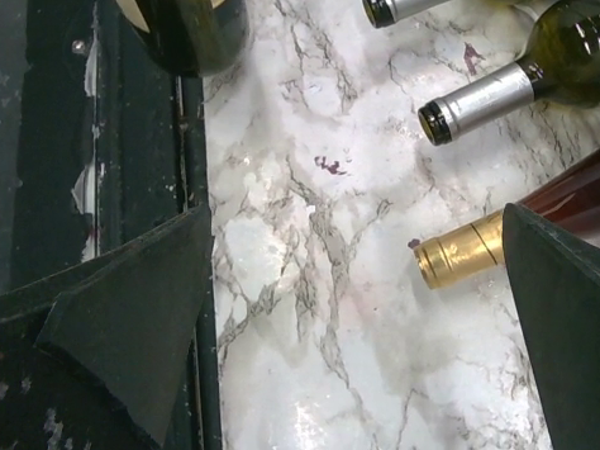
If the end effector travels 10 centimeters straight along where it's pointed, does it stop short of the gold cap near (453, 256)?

No.

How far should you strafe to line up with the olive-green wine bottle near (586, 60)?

Right 13.4 centimeters.

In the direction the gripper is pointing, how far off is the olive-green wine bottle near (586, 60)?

15.3 centimeters.

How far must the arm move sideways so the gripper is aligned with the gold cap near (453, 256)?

Right 5.1 centimeters.

